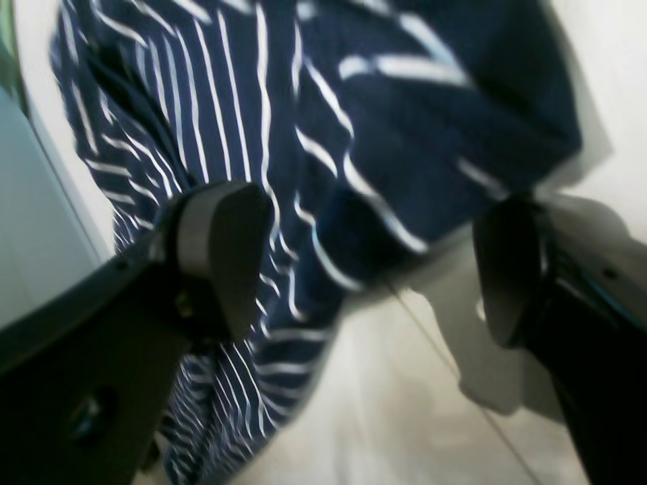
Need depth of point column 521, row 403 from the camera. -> 112 millimeters
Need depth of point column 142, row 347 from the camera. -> 74 millimeters
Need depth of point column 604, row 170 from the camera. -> 82 millimeters
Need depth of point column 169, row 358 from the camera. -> 80 millimeters
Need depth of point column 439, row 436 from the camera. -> 143 millimeters
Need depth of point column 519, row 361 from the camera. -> 110 millimeters
